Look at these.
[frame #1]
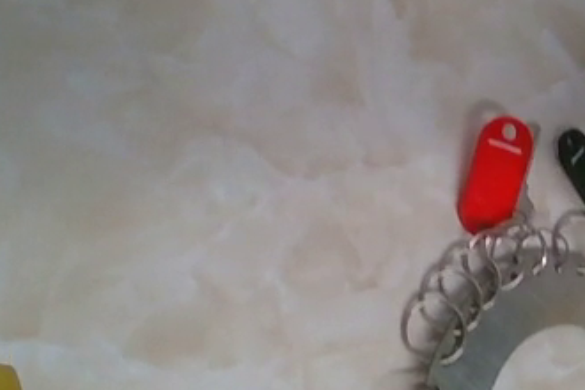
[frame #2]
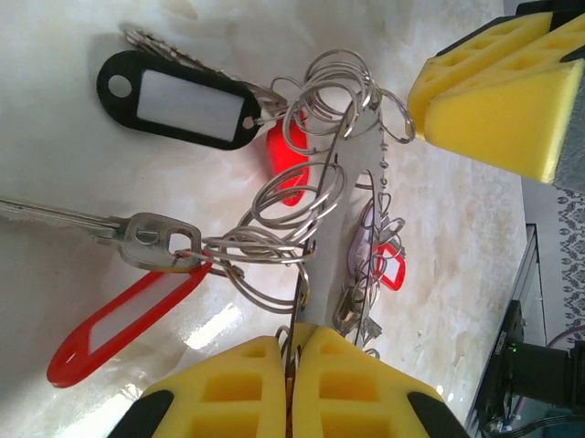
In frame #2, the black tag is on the left.
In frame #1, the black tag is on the right.
